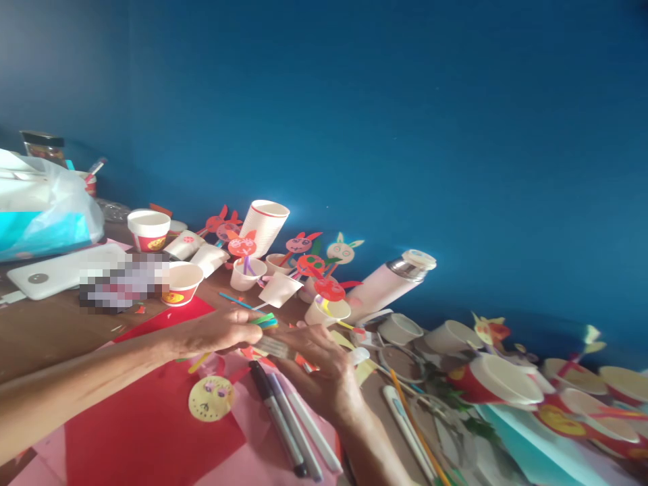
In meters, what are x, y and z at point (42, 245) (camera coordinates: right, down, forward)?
(-0.456, 0.006, 0.238)

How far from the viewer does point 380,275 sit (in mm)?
408

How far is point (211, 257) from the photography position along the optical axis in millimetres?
377

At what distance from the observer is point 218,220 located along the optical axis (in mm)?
435

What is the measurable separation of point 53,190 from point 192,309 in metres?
0.352

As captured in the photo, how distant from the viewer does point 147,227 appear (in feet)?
1.111

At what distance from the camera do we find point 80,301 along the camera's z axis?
9.08 inches

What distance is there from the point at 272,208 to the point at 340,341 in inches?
14.05

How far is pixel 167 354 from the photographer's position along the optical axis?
0.167 metres

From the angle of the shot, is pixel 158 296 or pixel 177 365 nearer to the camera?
pixel 177 365

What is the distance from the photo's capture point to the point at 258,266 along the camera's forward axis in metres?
0.419

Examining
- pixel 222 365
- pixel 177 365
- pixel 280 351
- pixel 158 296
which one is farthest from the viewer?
pixel 158 296

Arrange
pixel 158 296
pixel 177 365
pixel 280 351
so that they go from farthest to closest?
pixel 158 296
pixel 177 365
pixel 280 351

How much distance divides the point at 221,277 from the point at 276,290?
131 mm

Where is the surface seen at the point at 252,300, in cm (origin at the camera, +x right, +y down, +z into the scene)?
(-14.2, 15.4, 40.9)

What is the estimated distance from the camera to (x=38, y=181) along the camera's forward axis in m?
0.237

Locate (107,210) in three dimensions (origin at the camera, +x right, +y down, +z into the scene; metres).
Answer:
(-0.494, -0.103, 0.378)

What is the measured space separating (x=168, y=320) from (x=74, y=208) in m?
0.306

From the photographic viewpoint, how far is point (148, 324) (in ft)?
0.882

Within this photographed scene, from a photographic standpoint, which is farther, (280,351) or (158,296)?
(158,296)

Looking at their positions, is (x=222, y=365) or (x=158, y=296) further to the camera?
(x=158, y=296)

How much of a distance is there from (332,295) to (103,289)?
1.213 ft

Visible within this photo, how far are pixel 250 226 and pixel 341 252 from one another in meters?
0.195
